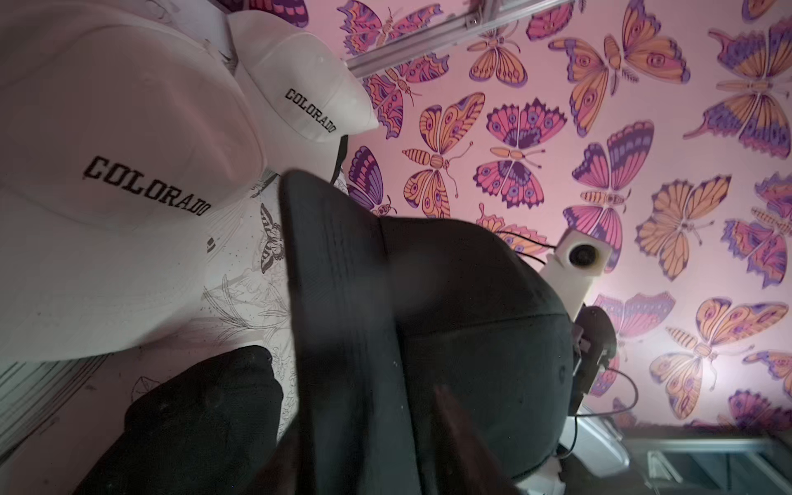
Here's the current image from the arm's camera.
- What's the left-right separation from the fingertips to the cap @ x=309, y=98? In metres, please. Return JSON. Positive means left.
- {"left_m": 0.10}
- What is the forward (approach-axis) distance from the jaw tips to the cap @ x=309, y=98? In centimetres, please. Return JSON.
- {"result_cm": 35}
